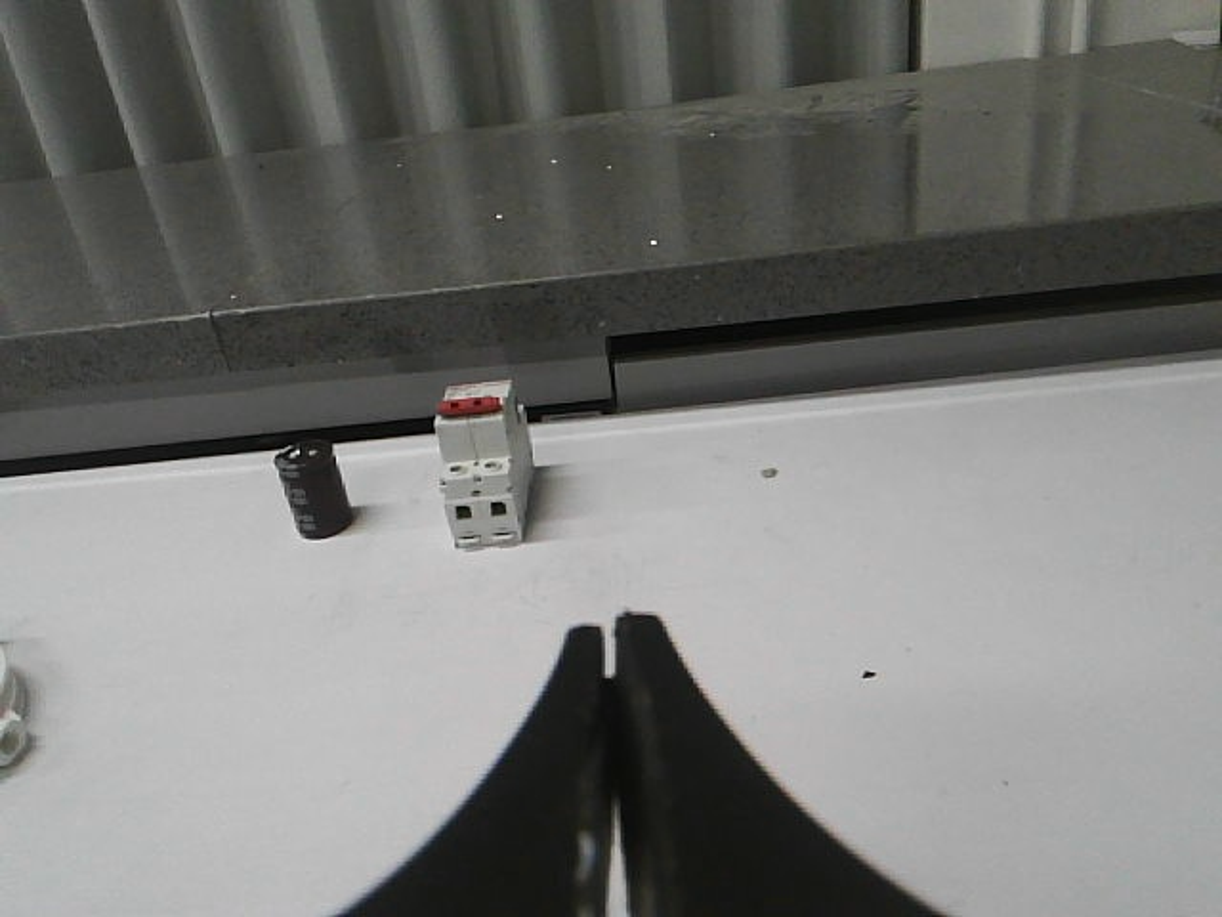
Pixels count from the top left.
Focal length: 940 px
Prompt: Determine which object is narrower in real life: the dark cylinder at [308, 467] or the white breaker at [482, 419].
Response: The dark cylinder

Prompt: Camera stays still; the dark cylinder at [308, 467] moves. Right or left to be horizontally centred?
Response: Right

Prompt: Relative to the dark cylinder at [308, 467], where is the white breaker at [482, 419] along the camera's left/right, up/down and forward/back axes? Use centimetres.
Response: 9.3 centimeters right, then 2.4 centimeters up, then 2.5 centimeters back

